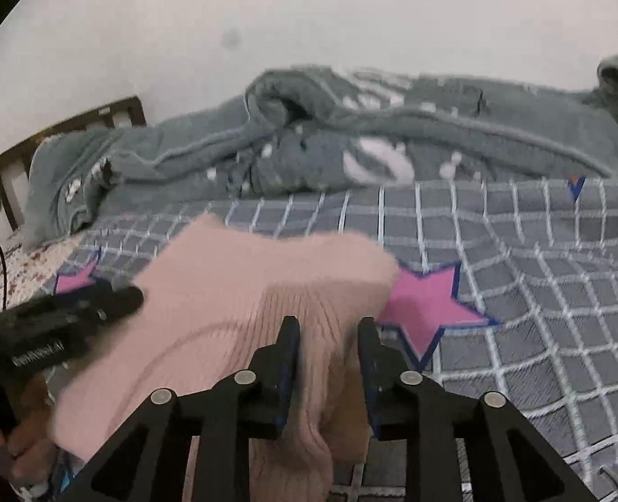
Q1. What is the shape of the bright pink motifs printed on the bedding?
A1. The motifs are star-shaped.

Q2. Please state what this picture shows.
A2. The picture shows a black gripper in front of a piece of pink fabric on a bed with a grey checked cover.

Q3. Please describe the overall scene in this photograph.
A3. A piece of pink ribbed fabric is bunched up on a bed covered with a grey checked sheet decorated with stars, and the black jaws of a gripper are in the foreground. A rumpled grey blanket with pale markings lies towards the back of the bed, in front of a plain, light-coloured wall. Another black device is partly visible at the left edge.

Q4. Tell me the distance from the viewpoint to point (247, 29).
A4. ~25.9in

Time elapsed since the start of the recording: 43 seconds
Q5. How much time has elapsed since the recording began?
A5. The elapsed time is 43 seconds.

